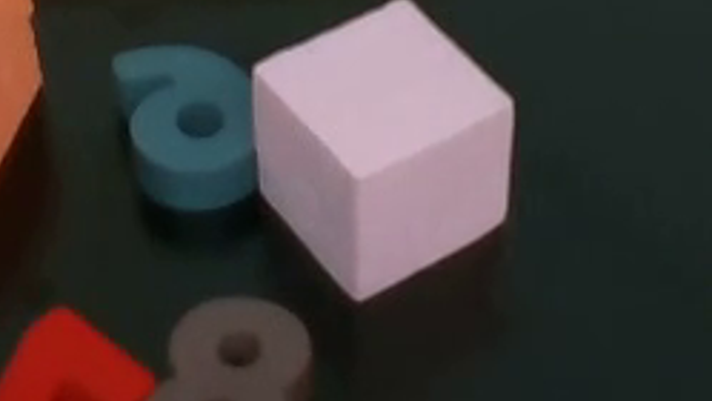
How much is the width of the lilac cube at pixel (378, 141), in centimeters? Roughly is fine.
Around 6 cm across.
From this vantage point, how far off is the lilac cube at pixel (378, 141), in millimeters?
333 mm, roughly.
